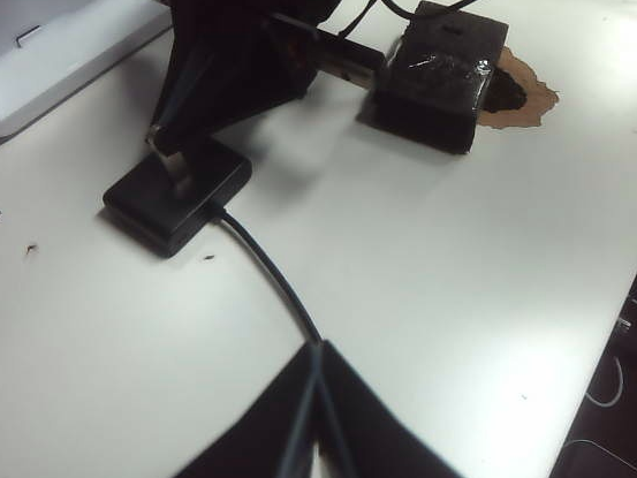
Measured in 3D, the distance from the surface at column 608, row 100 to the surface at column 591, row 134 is 0.040 metres.
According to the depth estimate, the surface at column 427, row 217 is 0.322 metres from the camera.
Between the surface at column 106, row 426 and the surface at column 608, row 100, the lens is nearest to the surface at column 106, row 426.
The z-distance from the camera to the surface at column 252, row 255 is 0.305 metres.
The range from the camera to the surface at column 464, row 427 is 0.258 metres.
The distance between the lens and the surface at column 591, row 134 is 0.361 metres.
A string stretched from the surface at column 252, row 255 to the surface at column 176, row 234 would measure 0.045 metres.
